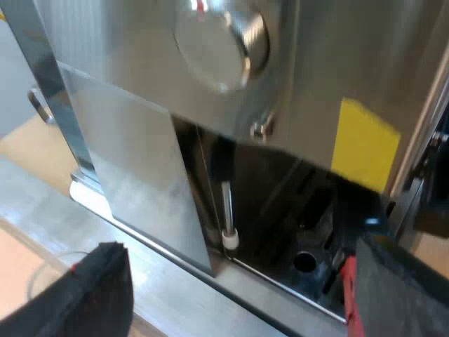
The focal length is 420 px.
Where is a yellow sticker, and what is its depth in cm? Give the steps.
Pixel: (365, 144)
Edges: (336, 136), (395, 154)
Size in the image = √((395 - 336)² + (154 - 136)²) = 62 px
Real size ≈ 2.5 cm
Depth = focal length × real size / size in the image = 420 × 2.5 / 62 = 16.9 cm
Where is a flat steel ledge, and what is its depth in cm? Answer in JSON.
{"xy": [175, 281], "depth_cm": 35.1}
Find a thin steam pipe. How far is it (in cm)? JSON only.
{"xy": [227, 210], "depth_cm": 30.2}
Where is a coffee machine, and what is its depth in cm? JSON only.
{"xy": [140, 91], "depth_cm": 23.9}
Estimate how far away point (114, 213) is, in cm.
38.2
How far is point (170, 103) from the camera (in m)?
0.231
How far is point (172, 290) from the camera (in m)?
0.346
